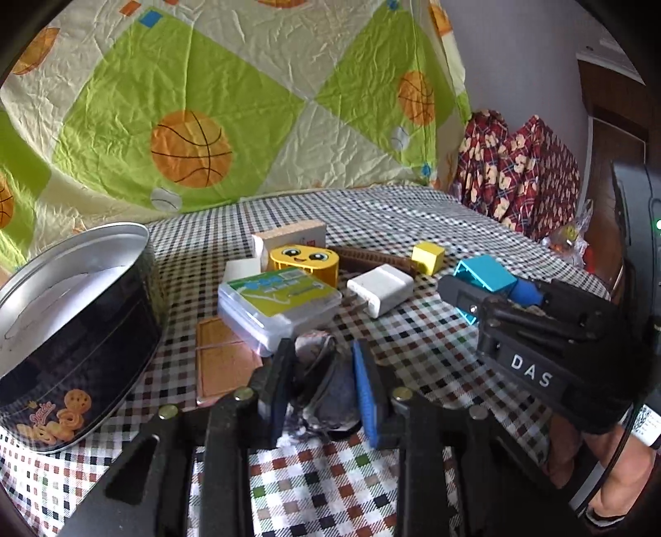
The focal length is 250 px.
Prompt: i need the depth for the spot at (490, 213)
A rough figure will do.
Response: Depth: 68 centimetres.

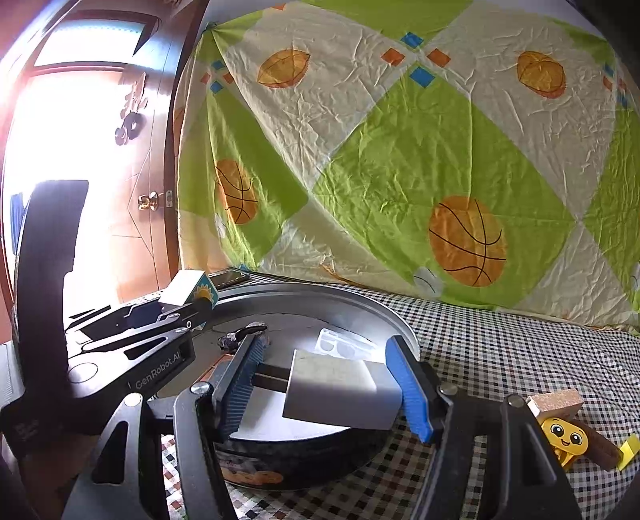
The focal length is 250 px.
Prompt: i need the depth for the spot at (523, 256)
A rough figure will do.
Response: Depth: 33 centimetres.

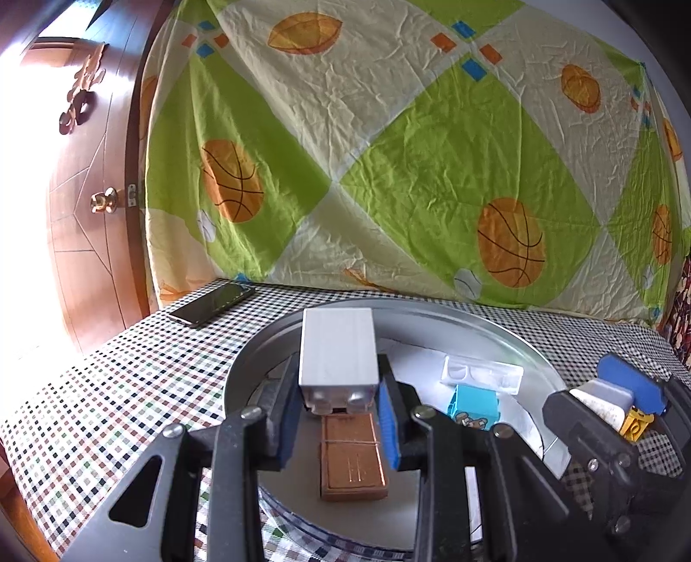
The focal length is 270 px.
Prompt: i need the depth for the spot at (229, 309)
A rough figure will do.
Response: Depth: 40 centimetres.

